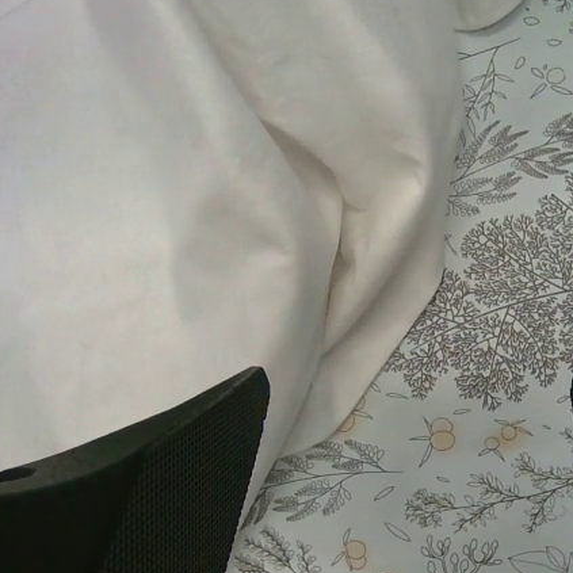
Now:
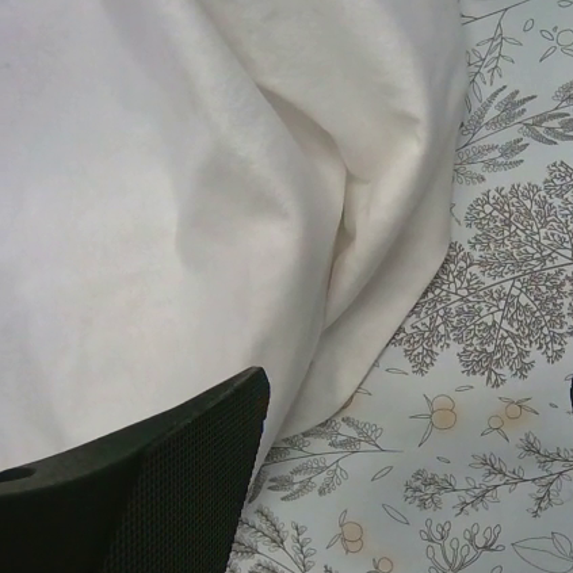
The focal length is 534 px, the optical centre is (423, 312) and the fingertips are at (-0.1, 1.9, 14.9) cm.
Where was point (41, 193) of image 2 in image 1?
[37, 217]
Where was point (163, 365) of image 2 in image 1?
[164, 390]
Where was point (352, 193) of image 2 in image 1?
[348, 220]
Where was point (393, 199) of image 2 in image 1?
[393, 234]
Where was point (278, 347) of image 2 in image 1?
[277, 372]
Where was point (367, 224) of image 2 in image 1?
[367, 255]
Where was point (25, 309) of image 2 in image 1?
[23, 333]
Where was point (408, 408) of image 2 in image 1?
[408, 430]
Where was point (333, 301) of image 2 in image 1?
[332, 328]
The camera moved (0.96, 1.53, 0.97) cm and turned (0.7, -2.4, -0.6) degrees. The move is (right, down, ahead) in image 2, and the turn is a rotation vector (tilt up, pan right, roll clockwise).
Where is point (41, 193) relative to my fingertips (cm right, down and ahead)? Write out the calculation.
In image 1: (37, 217)
Lens distortion: small
With the camera's turn undone = (37, 217) rotated by (-0.7, 2.4, 0.6) degrees = (72, 223)
Parallax in x = 72 - 41 = 31 px
Pixels from centre = 72 - 423 = -351 px
Depth = (focal length · move right - pixels from centre · move ahead) / parallax = (534 · 0.96 - (-351) · 0.97) / 31 = (512.64 - (-340.47)) / 31 = 853.11 / 31 = 27.5 cm
Right of the camera ≈ -20.0 cm
Down from the camera ≈ -6.2 cm
Offset = (right, down, depth) - fingertips = (-20.0, -6.2, 27.5) - (-0.1, 1.9, 14.9) = (-19.9, -8.1, 12.6) cm
Between the fingers? no
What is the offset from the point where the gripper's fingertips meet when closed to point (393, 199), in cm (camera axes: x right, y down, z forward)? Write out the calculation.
In image 1: (393, 234)
Lens distortion: small
With the camera's turn undone = (393, 234) rotated by (-0.7, 2.4, 0.6) degrees = (416, 241)
Parallax in y = 241 - 199 = 42 px
Pixels from centre = 241 - 312 = -71 px
Depth = (focal length · move down - pixels from centre · move ahead) / parallax = (534 · 1.53 - (-71) · 0.97) / 42 = (817.02 - (-68.87)) / 42 = 885.89 / 42 = 21.1 cm
Right of the camera = (x - centre x) · depth / focal length = (393 - 423) · 21.1 / 534 = -1.2 cm
Down from the camera = (y - centre y) · depth / focal length = (199 - 312) · 21.1 / 534 = -4.5 cm
Offset = (right, down, depth) - fingertips = (-1.2, -4.5, 21.1) - (-0.1, 1.9, 14.9) = (-1.1, -6.4, 6.2) cm
Between the fingers? no
